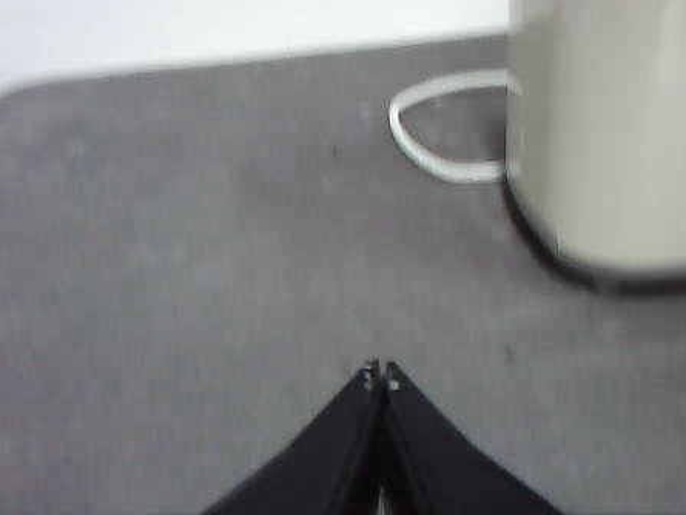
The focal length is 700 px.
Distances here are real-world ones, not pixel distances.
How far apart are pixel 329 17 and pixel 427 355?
1.738 feet

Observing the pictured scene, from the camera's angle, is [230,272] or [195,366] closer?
[195,366]

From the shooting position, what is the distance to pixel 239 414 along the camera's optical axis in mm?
307

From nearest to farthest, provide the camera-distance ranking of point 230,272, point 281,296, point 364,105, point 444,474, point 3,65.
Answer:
point 444,474
point 281,296
point 230,272
point 364,105
point 3,65

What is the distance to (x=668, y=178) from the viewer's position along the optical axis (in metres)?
0.29

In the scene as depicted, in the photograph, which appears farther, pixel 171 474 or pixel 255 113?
pixel 255 113

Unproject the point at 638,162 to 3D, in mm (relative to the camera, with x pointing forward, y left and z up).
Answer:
(291, -125, 40)

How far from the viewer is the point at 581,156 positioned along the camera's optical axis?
0.30 m

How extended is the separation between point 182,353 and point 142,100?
0.40m

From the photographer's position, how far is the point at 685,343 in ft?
1.01

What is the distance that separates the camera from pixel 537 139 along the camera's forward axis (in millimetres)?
344

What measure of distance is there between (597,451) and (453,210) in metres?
0.20

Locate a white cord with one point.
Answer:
(450,168)

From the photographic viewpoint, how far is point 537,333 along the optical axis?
12.85 inches

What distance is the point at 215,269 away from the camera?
409 millimetres

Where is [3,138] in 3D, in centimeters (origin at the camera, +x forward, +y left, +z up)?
(63.5, 29.8, 10.6)

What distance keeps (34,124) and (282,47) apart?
26.6cm

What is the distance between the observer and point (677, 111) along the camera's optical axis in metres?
0.28
